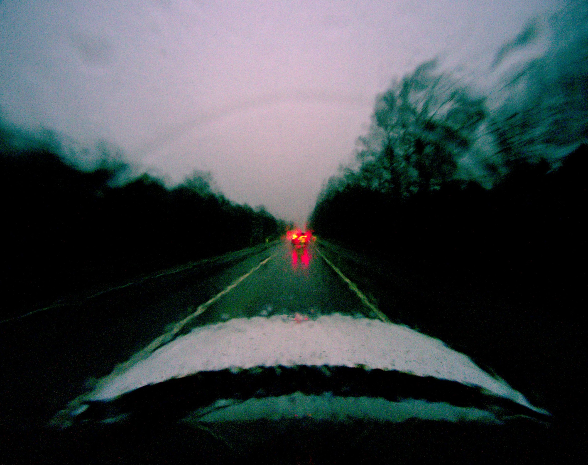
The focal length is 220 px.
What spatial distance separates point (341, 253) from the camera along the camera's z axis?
47.0ft

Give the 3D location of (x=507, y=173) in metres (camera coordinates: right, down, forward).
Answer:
(9.36, -2.53, 9.84)

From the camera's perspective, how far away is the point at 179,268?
9715 mm

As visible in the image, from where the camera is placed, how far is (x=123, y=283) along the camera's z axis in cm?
672

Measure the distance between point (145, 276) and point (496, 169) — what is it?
16326 mm

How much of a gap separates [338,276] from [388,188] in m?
15.4

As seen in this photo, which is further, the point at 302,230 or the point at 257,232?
the point at 257,232

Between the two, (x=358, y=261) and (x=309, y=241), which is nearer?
(x=358, y=261)

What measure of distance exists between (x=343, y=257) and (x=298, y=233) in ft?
33.1

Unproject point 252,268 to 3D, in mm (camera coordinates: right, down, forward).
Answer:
(-1920, 1575, 9314)

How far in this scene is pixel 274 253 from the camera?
642 inches

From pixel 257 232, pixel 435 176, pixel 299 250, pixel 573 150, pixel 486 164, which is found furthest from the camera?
pixel 257 232

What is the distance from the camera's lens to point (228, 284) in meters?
6.29

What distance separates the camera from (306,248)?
22966 millimetres

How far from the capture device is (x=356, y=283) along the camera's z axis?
640 centimetres

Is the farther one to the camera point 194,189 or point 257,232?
point 257,232

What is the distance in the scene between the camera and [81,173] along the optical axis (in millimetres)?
14199

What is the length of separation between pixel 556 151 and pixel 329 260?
1017 centimetres

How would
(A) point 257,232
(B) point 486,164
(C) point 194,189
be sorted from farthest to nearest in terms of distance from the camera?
(A) point 257,232 > (C) point 194,189 > (B) point 486,164

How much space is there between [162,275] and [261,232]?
107 feet

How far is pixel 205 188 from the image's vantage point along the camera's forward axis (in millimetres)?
32279

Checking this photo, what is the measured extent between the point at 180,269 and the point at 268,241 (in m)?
29.3

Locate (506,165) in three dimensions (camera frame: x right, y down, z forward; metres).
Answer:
(9.51, -2.98, 10.05)
